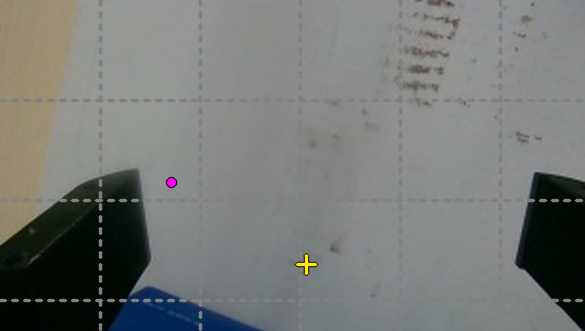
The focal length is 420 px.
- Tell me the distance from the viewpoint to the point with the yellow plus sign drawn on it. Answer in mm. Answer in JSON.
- {"result_mm": 300}
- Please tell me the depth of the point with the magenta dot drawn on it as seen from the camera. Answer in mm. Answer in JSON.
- {"result_mm": 318}
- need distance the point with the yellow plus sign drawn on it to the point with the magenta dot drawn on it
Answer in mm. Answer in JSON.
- {"result_mm": 121}
